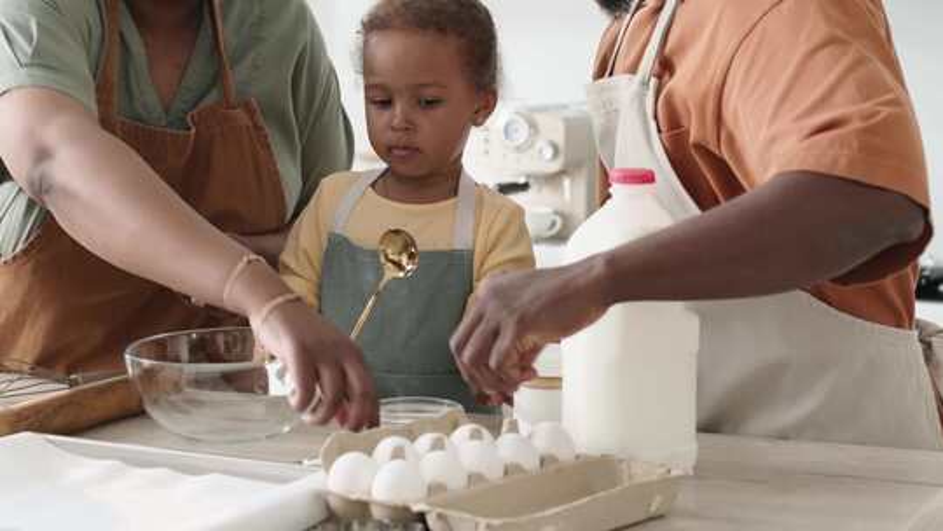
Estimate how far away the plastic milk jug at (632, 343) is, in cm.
172.1
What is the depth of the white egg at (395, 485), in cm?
153.0
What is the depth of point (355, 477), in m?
1.562
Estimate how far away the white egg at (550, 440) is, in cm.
163.6
